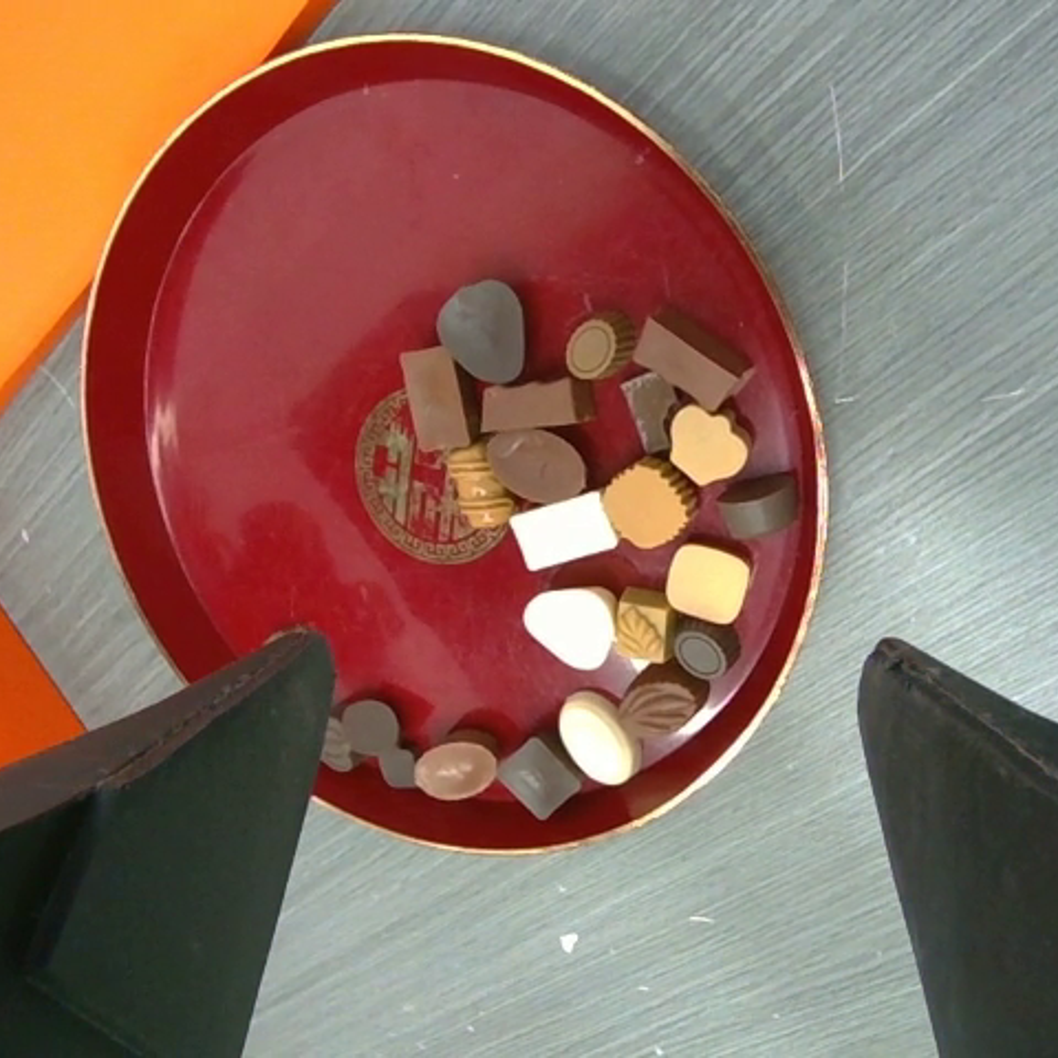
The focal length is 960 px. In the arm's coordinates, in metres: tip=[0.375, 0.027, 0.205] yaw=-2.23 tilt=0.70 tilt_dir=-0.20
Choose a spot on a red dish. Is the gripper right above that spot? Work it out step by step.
Red dish: at (406, 166)
Going straight down, the gripper lands at: (789, 463)
Gap right in the image ≈ -0.139 m
Gap up in the image ≈ 0.098 m
Image right, in the arm's axes = (cos(yaw), sin(yaw)) = (cos(-2.23), sin(-2.23)) = (-0.612, -0.790)
Image up, in the arm's axes = (-sin(yaw), cos(yaw)) = (0.790, -0.612)
Move = gap right * image right + gap up * image up = -0.139 * (-0.612, -0.790) + 0.098 * (0.790, -0.612) = (0.162, 0.050) m
Target = tip + move = (0.375, 0.027) + (0.162, 0.050) = (0.537, 0.077) m
Length of the move = sqrt(0.162^2 + 0.050^2) = 0.170 m
Lined up (within 0.02 m)? 0.170 >= 0.02, so no
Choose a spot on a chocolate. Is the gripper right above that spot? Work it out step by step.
Chocolate: at (536, 461)
Going straight down, the gripper lands at: (789, 463)
Gap right in the image ≈ -0.086 m
Gap up in the image ≈ -0.002 m
Image right, in the arm's axes = (cos(yaw), sin(yaw)) = (cos(-2.23), sin(-2.23)) = (-0.612, -0.790)
Image up, in the arm's axes = (-sin(yaw), cos(yaw)) = (0.790, -0.612)
Move = gap right * image right + gap up * image up = -0.086 * (-0.612, -0.790) + (-0.002) * (0.790, -0.612) = (0.051, 0.069) m
Target = tip + move = (0.375, 0.027) + (0.051, 0.069) = (0.426, 0.096) m
Length of the move = sqrt(0.051^2 + 0.069^2) = 0.086 m
Lined up (within 0.02 m)? 0.086 >= 0.02, so no
